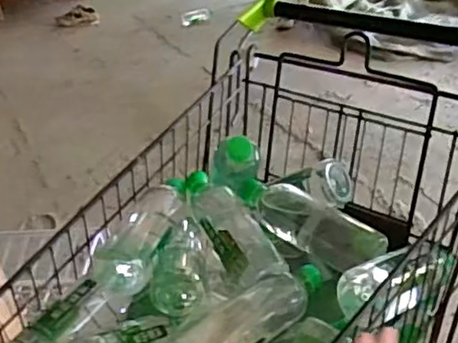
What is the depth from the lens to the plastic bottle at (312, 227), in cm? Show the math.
Edges: (265, 187), (384, 253)
Real size parallel to the image plane ≈ 17.3 cm
Size in the image = √((384 - 265)² + (253 - 187)²) = 136 px
Focal length ≈ 610 px
Distance from the camera = focal length × real size / size in the image = 610 × 17.3 / 136 = 77.6 cm
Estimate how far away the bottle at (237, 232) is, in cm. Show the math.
Edges: (200, 171), (249, 286)
Real size parallel to the image plane ≈ 16.7 cm
Size in the image = √((249 - 200)² + (286 - 171)²) = 125 px
Distance from the camera = focal length × real size / size in the image = 610 × 16.7 / 125 = 81.5 cm
